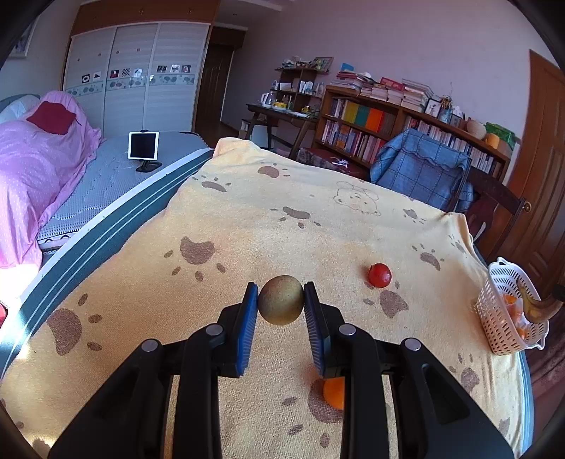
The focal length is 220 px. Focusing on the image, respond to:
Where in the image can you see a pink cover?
[35, 170]

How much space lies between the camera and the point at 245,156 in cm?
45.0

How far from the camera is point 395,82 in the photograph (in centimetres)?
111.5

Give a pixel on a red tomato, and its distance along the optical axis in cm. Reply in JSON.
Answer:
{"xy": [380, 274], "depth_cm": 23.7}

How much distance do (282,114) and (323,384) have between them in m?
2.190

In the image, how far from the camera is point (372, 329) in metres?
0.195

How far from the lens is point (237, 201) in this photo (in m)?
0.317

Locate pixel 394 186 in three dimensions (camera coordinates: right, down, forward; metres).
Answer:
(0.697, -0.282, 1.183)

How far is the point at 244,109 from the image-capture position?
373.4 centimetres

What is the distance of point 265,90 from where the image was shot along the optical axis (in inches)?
119.37

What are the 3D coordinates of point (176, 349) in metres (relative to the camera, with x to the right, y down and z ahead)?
(-0.040, 0.044, 0.067)

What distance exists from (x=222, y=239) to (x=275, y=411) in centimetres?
19.3

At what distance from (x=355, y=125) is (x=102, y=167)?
1961 millimetres

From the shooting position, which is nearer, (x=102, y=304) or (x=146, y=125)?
(x=102, y=304)

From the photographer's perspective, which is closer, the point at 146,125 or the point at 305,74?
the point at 305,74

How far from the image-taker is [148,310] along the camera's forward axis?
0.521 feet

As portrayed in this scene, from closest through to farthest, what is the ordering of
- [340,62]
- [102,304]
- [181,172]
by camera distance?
[102,304] → [181,172] → [340,62]

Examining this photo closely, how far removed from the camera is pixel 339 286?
23.5cm

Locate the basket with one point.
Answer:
(501,318)

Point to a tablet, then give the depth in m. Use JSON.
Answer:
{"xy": [143, 145], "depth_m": 1.018}

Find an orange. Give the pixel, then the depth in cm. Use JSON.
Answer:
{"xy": [334, 392], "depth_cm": 12.0}

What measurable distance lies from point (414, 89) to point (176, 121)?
3.244 m

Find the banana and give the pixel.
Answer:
(537, 307)
